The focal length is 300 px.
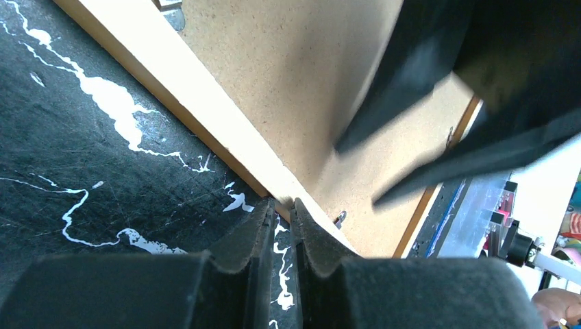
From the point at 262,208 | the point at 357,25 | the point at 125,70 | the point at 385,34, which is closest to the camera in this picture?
the point at 125,70

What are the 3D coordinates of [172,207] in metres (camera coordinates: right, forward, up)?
(-0.047, 0.125, -0.017)

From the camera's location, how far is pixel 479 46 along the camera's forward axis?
125mm

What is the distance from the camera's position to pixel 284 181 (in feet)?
0.456

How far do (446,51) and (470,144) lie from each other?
0.044 metres

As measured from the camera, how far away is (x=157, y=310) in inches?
1.16

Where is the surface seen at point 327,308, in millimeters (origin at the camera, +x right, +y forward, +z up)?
(7, 47, -22)

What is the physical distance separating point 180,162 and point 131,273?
0.313 ft

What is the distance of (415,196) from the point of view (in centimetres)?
31.0

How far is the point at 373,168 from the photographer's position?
22.6cm

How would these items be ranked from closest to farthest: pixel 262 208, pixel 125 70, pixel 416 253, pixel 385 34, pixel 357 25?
pixel 125 70 → pixel 262 208 → pixel 357 25 → pixel 385 34 → pixel 416 253

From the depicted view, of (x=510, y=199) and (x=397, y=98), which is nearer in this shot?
(x=397, y=98)

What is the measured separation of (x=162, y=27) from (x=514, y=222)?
4.080 feet

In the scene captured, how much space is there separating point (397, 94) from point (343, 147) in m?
0.040

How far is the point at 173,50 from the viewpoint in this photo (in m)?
0.087

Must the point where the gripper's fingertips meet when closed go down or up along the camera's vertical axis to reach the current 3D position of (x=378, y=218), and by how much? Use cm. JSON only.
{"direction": "down", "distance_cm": 2.7}

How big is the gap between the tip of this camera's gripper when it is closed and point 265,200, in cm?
1.3

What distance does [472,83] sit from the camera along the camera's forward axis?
0.480 feet

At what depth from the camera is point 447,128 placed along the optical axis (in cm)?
32.1

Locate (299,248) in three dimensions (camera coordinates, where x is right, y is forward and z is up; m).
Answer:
(0.004, 0.087, -0.024)

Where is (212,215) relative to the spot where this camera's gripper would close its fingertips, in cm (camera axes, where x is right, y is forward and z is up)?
(-3.2, -0.9, -0.5)

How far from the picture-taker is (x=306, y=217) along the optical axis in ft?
0.368

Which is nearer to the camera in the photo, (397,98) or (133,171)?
(133,171)

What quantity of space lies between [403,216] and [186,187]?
23.9 cm

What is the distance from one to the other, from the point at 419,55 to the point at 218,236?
0.122 meters

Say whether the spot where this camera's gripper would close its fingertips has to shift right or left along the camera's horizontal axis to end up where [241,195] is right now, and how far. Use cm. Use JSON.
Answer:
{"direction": "left", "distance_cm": 2.0}

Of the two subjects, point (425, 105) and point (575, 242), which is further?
point (575, 242)
